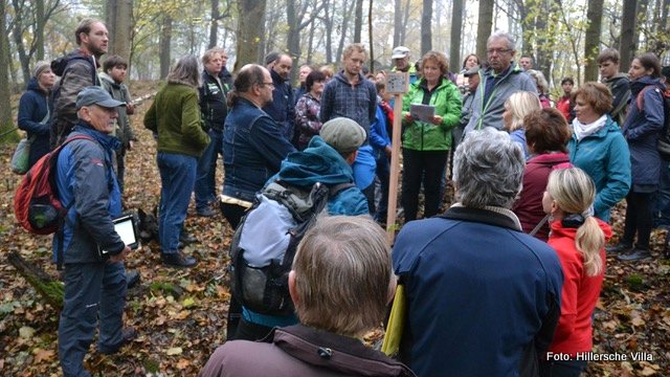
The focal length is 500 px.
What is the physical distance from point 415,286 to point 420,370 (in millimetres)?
328

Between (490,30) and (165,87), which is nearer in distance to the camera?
(165,87)

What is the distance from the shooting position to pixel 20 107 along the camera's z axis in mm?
6473

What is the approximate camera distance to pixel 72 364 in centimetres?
349

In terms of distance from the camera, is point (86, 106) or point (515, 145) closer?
point (515, 145)

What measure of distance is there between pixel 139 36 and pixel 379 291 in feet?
114

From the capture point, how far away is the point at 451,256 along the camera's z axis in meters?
1.90

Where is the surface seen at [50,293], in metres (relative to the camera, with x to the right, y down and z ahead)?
(-2.60, 0.96, 4.57)

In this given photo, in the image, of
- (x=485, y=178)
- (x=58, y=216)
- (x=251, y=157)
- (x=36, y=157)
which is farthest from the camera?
(x=36, y=157)

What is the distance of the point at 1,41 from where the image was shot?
11523 millimetres

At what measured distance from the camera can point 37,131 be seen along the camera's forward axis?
6.35m

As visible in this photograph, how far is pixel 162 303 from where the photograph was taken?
492cm

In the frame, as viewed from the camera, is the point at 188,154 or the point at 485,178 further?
the point at 188,154

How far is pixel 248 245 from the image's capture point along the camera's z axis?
8.54 ft

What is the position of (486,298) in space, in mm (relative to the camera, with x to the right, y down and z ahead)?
(558, 408, 1846)

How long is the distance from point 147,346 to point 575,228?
3543mm

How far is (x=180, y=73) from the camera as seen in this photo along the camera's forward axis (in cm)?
520

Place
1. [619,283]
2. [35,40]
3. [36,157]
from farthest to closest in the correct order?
[35,40]
[36,157]
[619,283]

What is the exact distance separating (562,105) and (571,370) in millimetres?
7905

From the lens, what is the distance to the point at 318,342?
132 cm

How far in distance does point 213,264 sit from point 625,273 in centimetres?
452

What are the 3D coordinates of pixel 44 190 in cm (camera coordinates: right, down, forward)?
(-195, 1, 337)

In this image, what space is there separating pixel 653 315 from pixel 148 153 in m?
11.4
